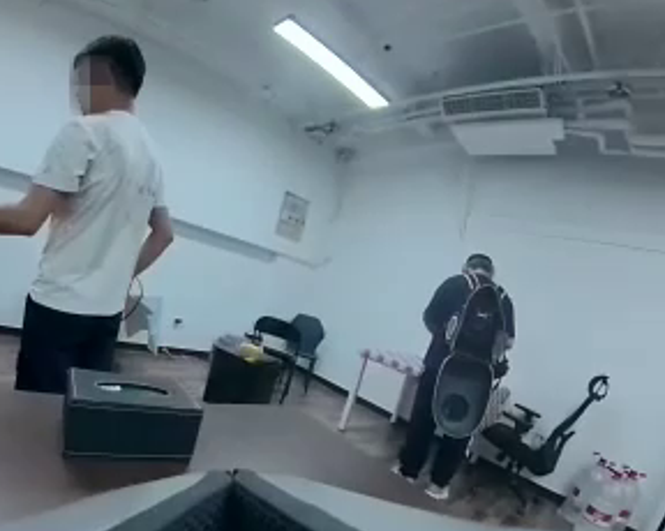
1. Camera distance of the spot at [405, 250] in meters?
4.52
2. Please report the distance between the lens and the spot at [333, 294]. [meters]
5.00
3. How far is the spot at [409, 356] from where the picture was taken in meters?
3.52
